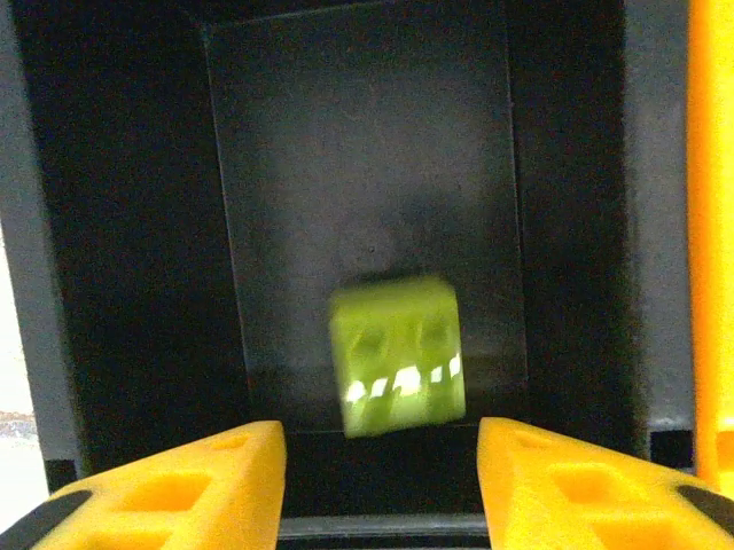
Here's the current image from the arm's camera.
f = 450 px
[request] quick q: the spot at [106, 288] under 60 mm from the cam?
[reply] No
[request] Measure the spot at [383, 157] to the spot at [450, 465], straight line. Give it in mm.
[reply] About 99 mm
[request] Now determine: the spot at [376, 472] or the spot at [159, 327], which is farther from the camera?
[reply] The spot at [376, 472]
